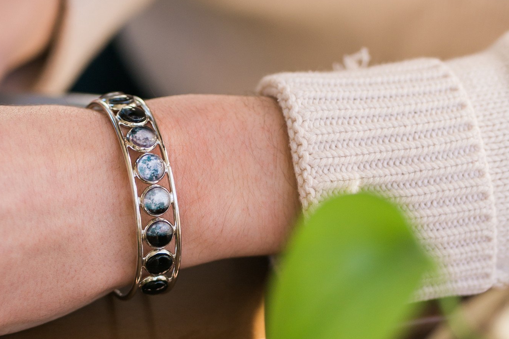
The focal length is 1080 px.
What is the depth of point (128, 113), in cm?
36.9
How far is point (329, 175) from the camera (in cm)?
36.2
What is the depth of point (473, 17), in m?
0.493
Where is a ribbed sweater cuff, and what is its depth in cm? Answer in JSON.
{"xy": [398, 155], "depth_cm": 36.9}
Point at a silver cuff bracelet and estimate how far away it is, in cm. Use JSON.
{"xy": [146, 193], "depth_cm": 35.4}
